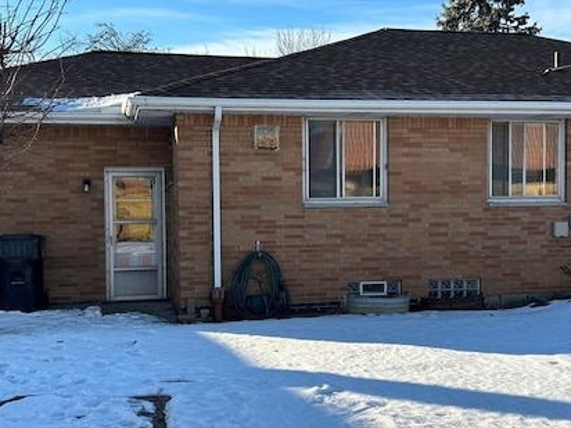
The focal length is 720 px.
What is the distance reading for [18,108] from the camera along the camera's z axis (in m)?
8.66

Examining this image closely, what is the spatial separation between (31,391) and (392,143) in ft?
20.9

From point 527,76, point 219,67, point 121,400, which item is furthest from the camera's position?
point 219,67

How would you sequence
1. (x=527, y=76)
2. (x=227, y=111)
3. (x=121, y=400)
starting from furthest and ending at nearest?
(x=527, y=76) > (x=227, y=111) > (x=121, y=400)

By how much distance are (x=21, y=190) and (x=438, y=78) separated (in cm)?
693

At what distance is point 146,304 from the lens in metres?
11.7

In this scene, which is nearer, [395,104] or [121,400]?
[121,400]

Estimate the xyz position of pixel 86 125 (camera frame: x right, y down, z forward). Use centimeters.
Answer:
(-317, -141, 1164)

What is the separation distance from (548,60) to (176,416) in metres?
10.9

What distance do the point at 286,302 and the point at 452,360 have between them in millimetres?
3413

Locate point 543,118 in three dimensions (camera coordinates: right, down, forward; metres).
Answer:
(3.99, -1.47, 11.20)

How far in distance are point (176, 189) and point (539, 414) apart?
619cm

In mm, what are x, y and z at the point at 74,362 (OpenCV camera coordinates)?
(-2202, 1545, 7510)

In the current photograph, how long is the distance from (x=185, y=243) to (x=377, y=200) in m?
2.93

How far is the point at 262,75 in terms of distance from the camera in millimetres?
11077

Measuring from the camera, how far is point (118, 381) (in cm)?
671

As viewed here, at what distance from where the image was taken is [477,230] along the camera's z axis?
1103cm

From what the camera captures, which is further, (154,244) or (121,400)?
(154,244)

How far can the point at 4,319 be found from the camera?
10266mm

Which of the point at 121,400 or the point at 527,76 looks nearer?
the point at 121,400

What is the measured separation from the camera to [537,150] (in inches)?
444

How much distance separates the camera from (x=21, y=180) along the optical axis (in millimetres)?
11543

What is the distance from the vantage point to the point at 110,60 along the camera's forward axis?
606 inches
